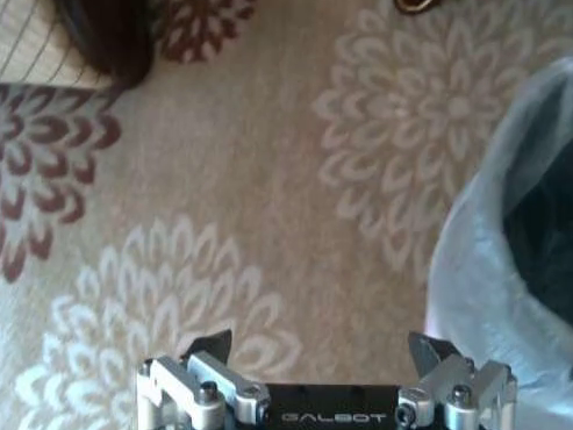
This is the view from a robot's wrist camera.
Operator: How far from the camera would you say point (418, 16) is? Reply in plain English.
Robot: The distance from the camera to point (418, 16) comes out to 0.621m.
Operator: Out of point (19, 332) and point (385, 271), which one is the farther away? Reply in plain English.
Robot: Seen from the camera, of point (19, 332) and point (385, 271) the further one is point (19, 332).
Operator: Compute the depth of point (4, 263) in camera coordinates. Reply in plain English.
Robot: Looking through the camera, point (4, 263) is about 0.648m away.
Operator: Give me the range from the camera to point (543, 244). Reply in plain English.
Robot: Along the camera's viewing axis, point (543, 244) is 0.465m out.
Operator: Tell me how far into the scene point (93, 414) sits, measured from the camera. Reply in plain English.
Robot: By my estimate, point (93, 414) is 0.544m from the camera.
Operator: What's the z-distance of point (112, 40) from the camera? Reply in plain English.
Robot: The estimated depth of point (112, 40) from the camera is 0.599m.
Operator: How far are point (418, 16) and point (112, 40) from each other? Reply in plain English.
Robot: The vector from point (418, 16) to point (112, 40) has a length of 0.498m.
